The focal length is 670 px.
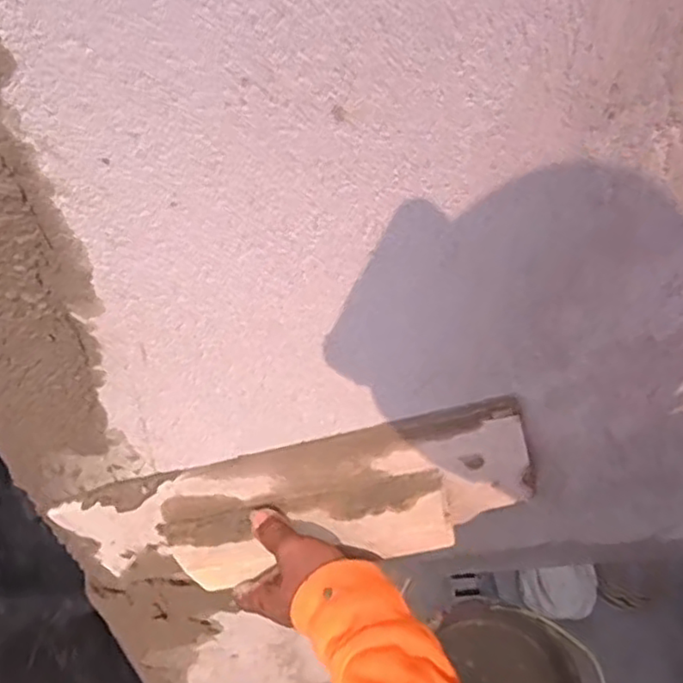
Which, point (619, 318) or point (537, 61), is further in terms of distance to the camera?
point (619, 318)

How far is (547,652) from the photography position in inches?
44.86

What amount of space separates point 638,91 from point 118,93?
0.238 metres

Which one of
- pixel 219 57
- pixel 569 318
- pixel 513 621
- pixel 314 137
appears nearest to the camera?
pixel 219 57

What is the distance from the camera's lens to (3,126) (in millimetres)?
301

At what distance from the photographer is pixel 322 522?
553mm

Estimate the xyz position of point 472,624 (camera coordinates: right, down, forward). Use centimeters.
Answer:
(22.7, 48.9, 115.4)

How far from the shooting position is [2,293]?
1.253 feet

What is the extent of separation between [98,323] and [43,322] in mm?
31

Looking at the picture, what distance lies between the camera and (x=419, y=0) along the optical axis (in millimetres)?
271

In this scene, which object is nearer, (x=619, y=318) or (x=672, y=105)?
(x=672, y=105)

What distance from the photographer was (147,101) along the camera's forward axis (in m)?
0.297

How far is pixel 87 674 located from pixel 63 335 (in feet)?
5.208

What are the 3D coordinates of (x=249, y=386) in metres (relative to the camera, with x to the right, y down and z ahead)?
(-0.066, 0.032, 0.479)

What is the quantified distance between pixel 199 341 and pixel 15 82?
19.0cm

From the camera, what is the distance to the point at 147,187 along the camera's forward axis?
33.3 centimetres

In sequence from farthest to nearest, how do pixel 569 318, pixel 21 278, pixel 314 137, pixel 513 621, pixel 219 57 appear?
pixel 513 621, pixel 569 318, pixel 21 278, pixel 314 137, pixel 219 57

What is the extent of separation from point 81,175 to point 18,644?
133.5 cm

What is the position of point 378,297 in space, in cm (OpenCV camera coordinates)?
(2.3, -2.8, 41.5)

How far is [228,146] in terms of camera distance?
12.56 inches

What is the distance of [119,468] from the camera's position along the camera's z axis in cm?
54.9

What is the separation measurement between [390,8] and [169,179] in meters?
0.132

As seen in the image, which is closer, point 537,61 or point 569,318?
point 537,61
